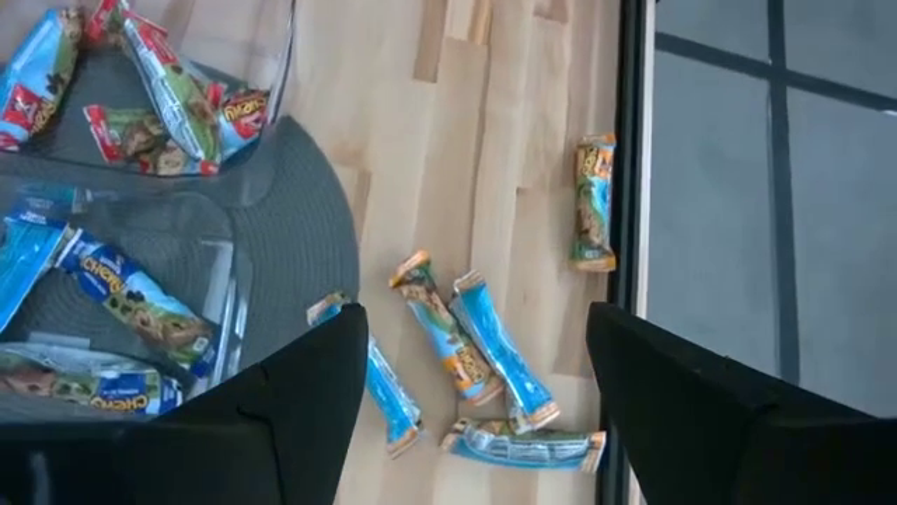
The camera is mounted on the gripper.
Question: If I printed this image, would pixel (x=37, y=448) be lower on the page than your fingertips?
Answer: Yes

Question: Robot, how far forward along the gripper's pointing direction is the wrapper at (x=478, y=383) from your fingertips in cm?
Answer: Approximately 21.3 centimetres

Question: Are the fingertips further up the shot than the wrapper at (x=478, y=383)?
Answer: Yes

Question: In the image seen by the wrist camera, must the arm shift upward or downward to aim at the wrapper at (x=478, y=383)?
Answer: Down

